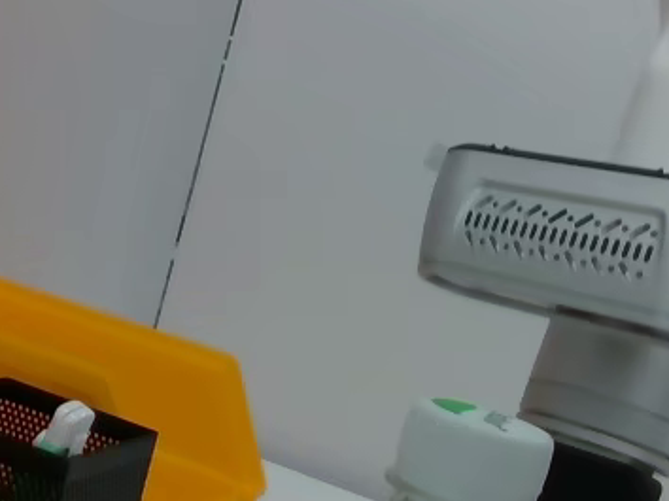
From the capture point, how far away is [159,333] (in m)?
0.601

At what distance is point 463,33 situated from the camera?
0.872 meters

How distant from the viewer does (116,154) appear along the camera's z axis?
80.2 cm

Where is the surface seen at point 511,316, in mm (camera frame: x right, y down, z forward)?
(131, 49, 862)

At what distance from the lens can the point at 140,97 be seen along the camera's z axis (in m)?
0.813

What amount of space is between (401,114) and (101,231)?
24.4 cm

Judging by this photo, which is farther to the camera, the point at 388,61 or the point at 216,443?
the point at 388,61

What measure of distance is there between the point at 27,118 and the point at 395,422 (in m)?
0.368

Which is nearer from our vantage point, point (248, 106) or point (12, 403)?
point (12, 403)

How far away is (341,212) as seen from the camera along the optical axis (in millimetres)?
895

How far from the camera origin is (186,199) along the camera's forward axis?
92.0 centimetres

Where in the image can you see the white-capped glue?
[65,424]

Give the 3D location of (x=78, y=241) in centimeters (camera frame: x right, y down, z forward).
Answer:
(-17.5, -0.7, 78.3)

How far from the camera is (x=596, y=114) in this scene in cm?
85.0

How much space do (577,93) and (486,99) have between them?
6.4cm

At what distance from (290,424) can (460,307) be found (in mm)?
164

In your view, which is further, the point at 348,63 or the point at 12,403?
the point at 348,63

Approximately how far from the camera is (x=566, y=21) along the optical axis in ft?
2.806
